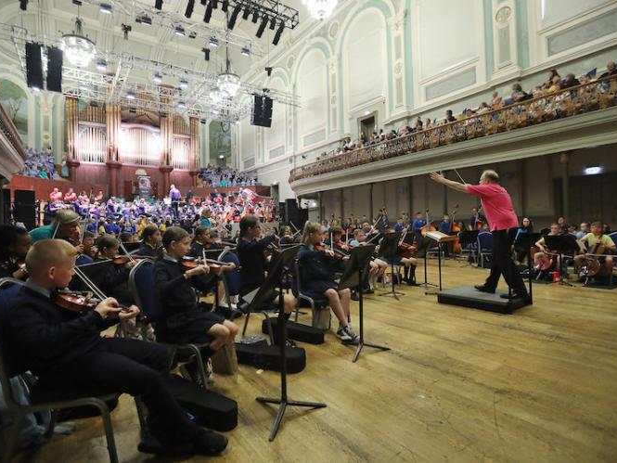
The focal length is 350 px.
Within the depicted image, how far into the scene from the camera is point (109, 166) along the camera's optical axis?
21803 mm

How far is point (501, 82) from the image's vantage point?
10.8m

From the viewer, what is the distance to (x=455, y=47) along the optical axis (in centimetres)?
1215

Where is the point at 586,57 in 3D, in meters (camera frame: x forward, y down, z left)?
(9.25, -4.52, -7.24)

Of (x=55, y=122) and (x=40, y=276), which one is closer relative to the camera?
(x=40, y=276)

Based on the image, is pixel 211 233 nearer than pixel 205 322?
No

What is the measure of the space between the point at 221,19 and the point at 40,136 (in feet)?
41.2

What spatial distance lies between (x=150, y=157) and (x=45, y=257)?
2417 centimetres

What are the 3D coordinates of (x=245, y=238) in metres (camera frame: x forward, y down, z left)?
(3.59, 0.08, 0.65)

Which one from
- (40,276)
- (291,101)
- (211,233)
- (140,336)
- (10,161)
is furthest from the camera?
(291,101)

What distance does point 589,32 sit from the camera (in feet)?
30.0

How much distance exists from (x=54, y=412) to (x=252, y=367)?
143 cm

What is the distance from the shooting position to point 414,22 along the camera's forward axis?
13273mm

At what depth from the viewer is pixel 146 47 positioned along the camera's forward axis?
74.1 ft

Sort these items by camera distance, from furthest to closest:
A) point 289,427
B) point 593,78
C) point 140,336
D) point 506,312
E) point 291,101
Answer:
point 291,101, point 593,78, point 506,312, point 140,336, point 289,427

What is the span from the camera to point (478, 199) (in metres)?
12.3

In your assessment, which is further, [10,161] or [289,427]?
[10,161]

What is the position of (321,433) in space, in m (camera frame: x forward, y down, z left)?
(2.05, 1.18, -0.07)

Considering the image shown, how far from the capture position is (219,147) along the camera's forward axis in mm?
27231

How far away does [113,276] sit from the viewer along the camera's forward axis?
349cm

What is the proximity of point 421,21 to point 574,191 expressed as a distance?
7.98 meters

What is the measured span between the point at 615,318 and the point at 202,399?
457 centimetres

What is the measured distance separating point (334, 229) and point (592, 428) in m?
3.33
